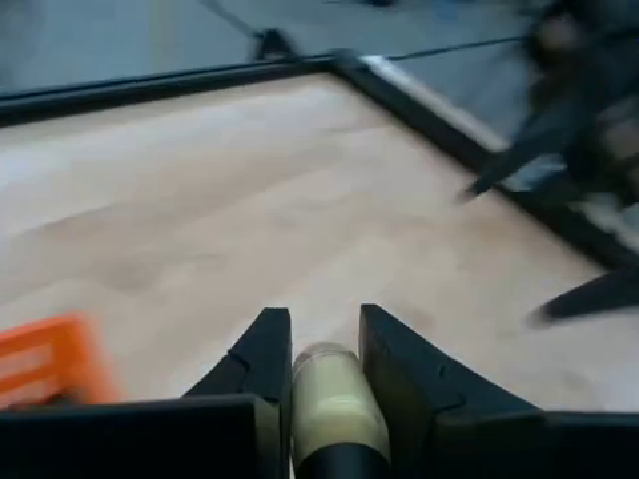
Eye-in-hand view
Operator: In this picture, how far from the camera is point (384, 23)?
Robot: About 4013 mm from the camera.
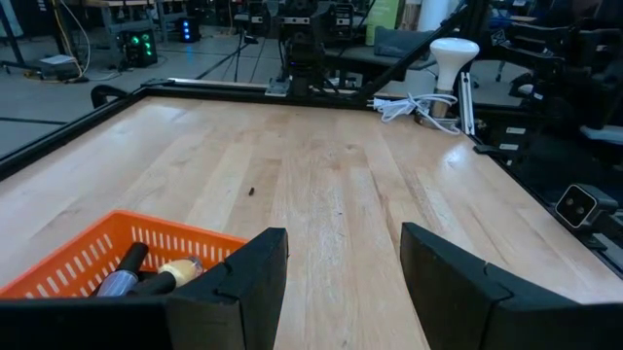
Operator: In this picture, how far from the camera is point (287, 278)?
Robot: About 297 mm from the camera.
